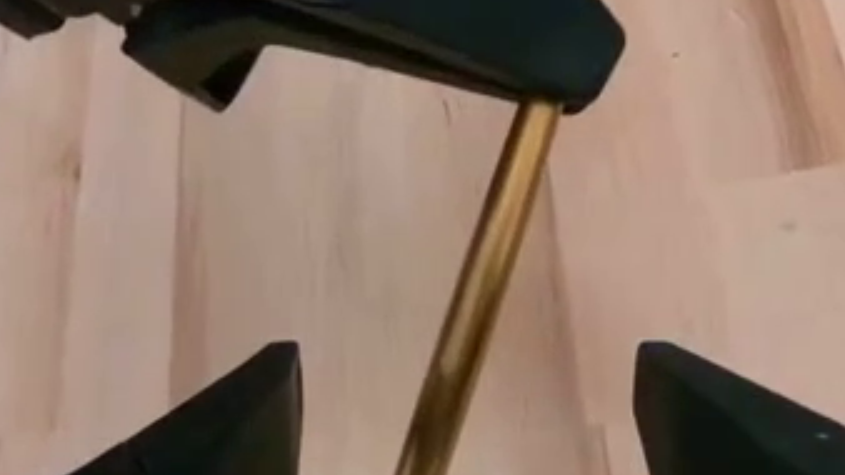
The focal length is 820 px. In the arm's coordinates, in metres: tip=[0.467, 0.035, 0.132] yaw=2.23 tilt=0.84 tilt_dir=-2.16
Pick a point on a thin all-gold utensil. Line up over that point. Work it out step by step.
Thin all-gold utensil: at (491, 253)
Where the gripper would land: (493, 377)
Gap right in the image ≈ 0.001 m
Gap up in the image ≈ 0.017 m
Image right, in the arm's axes = (cos(yaw), sin(yaw)) = (cos(2.23), sin(2.23)) = (-0.612, 0.790)
Image up, in the arm's axes = (-sin(yaw), cos(yaw)) = (-0.790, -0.612)
Move = gap right × image right + gap up × image up = 0.001 × (-0.612, 0.790) + 0.017 × (-0.790, -0.612) = (-0.014, -0.010) m
Target = tip + move = (0.467, 0.035) + (-0.014, -0.010) = (0.453, 0.025) m
Length of the move = √((-0.014)² + (-0.010)²) = 0.017 m
Lined up before the move (within 0.02 m)? 0.017 < 0.02, so yes
